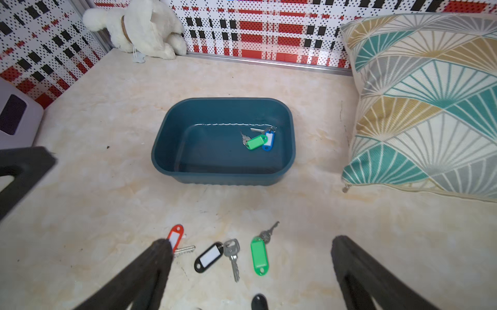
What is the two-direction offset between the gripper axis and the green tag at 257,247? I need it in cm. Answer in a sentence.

Aligning the claw with the green tag at 257,247 in the gripper frame takes 1.1 centimeters right and 15.9 centimeters down.

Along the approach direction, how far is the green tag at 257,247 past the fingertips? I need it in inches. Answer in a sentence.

Depth-wise, along the approach, the green tag at 257,247 lies in front of the fingers by 4.8 inches.

